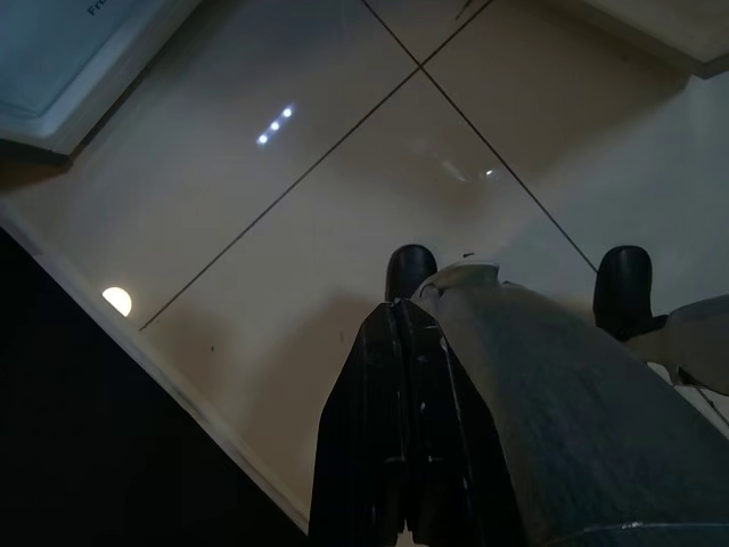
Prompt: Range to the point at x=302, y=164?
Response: roughly 0.62 m

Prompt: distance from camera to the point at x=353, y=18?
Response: roughly 0.59 m

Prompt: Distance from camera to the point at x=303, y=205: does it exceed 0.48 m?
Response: yes

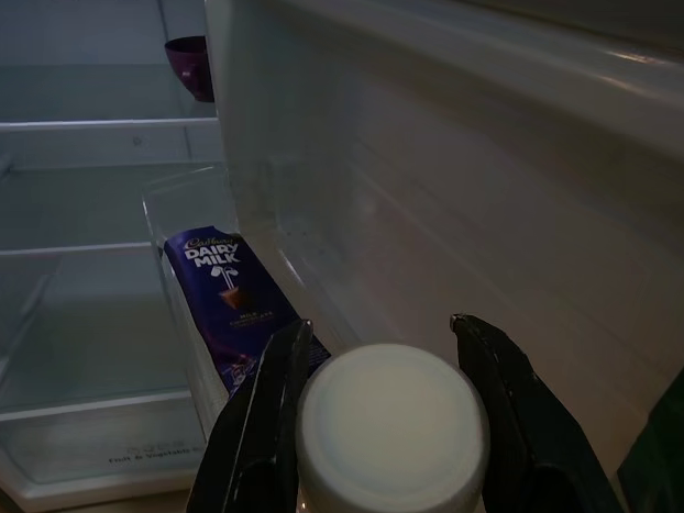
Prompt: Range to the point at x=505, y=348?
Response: roughly 0.09 m

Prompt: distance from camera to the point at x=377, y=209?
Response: roughly 0.26 m

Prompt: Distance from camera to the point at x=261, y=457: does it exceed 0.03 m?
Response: yes

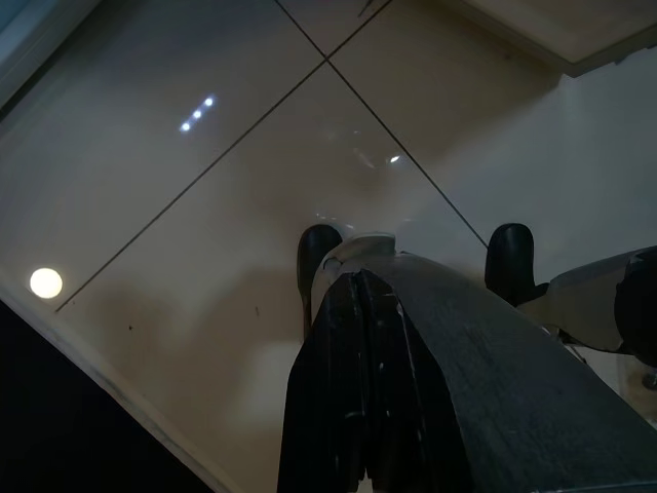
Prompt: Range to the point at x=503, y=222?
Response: roughly 0.63 m

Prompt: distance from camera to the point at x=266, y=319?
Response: roughly 0.61 m

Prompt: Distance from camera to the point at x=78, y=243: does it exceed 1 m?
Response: no

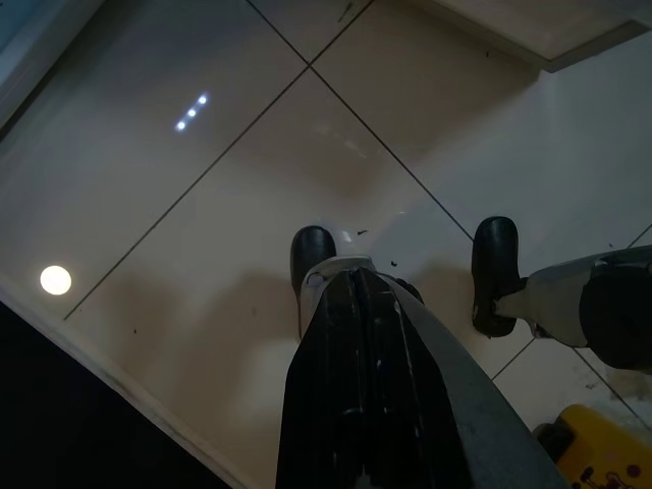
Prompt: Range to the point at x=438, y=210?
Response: roughly 0.64 m

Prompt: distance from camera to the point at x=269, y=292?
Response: roughly 0.63 m

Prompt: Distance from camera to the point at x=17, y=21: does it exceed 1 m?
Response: no

